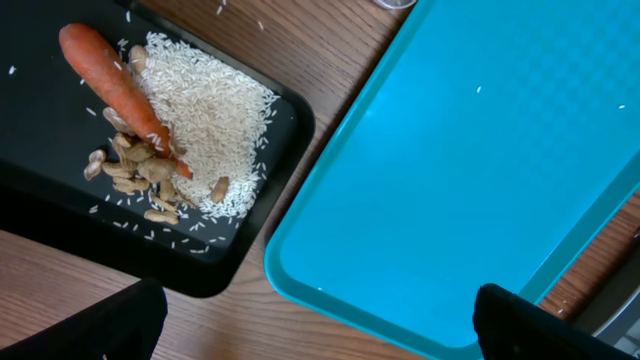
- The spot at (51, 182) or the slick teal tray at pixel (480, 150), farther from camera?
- The slick teal tray at pixel (480, 150).
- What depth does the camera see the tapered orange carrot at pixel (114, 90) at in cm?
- Around 22.4 cm.
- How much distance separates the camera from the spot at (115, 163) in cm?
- Around 26.0 cm.
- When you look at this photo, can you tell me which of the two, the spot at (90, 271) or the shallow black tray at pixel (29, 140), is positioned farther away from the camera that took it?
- The spot at (90, 271).
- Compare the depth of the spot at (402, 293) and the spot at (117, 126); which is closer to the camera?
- The spot at (117, 126).
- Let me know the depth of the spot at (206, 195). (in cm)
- Around 27.6 cm.
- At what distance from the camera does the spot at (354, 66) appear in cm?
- Around 27.0 cm.
